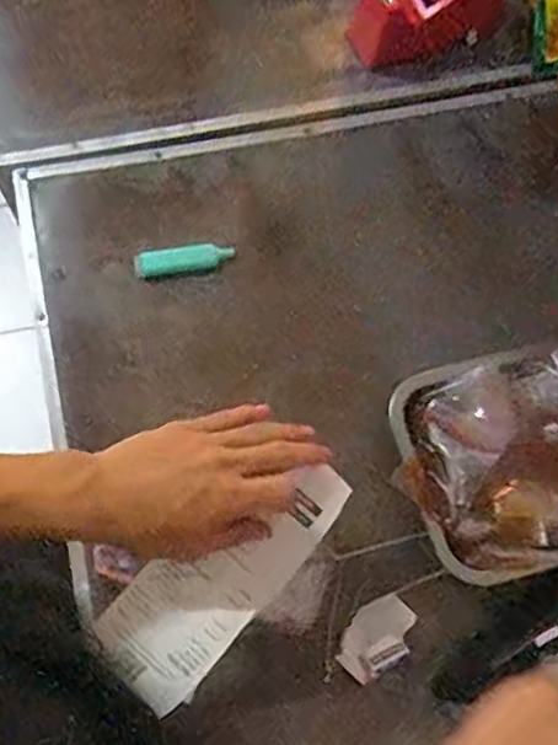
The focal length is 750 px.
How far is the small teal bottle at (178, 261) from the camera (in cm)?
75.1
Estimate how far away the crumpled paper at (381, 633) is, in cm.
65.0
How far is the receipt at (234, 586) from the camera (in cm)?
52.4
